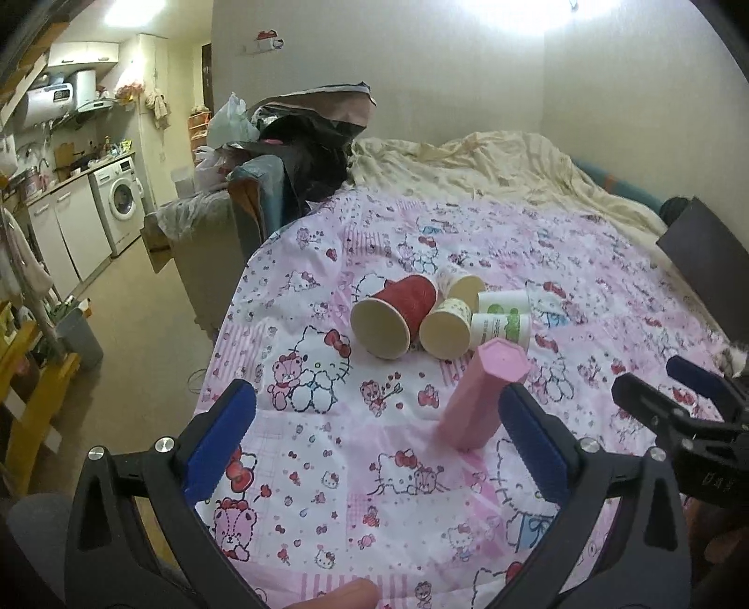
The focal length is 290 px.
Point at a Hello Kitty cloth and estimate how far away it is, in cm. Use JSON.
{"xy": [339, 485], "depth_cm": 23.2}
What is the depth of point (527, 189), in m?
1.140
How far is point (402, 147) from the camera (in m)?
1.450
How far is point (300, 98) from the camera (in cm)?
103.2
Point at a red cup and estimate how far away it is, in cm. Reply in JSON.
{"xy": [386, 320], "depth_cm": 35.1}
